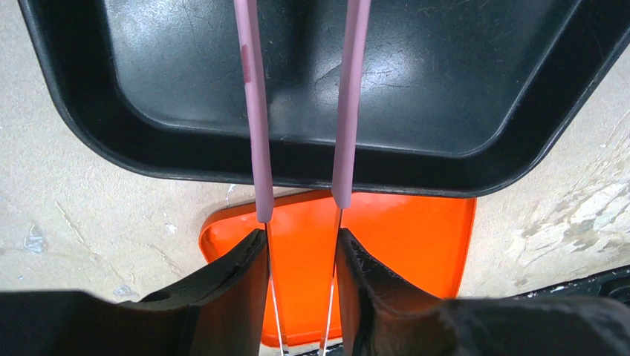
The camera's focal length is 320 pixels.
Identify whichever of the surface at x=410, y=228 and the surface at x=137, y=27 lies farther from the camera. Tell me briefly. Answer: The farther one is the surface at x=410, y=228.
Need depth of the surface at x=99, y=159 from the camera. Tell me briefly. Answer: It's 174 mm away.
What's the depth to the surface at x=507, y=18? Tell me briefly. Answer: Maybe 151 mm.
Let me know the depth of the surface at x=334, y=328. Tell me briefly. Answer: Depth: 316 mm.
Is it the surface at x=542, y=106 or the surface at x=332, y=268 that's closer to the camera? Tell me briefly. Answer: the surface at x=542, y=106
